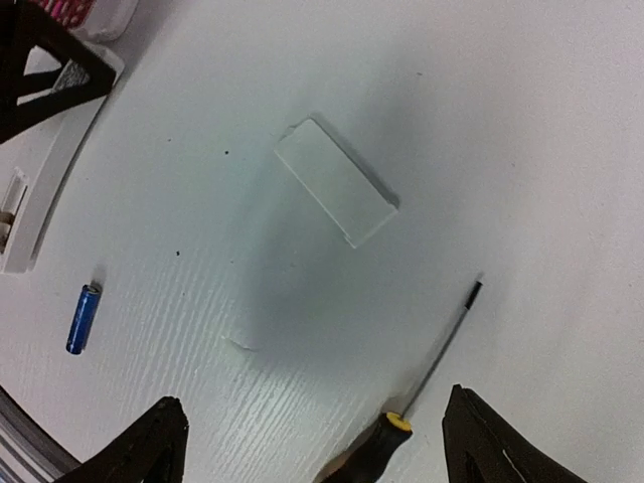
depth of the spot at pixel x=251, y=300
Around 6.3 in.
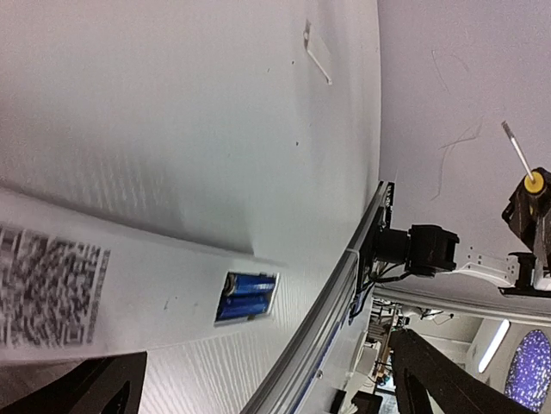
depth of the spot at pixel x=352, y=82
Around 12.8 in.
